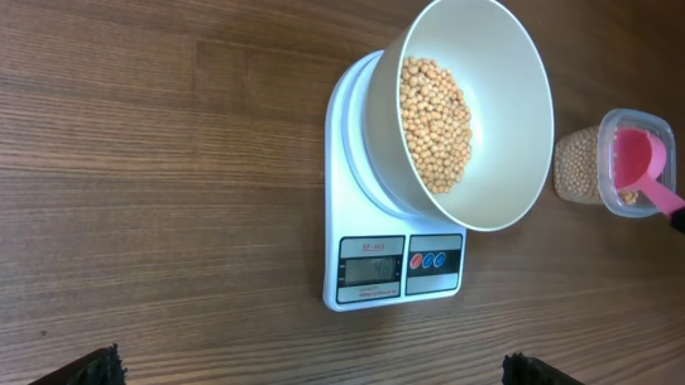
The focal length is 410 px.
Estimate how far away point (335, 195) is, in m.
0.32
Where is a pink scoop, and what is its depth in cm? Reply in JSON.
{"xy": [641, 153], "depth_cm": 44.7}
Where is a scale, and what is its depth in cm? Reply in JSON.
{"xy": [393, 248], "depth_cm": 35.1}
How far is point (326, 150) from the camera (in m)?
0.33
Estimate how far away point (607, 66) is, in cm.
56.8
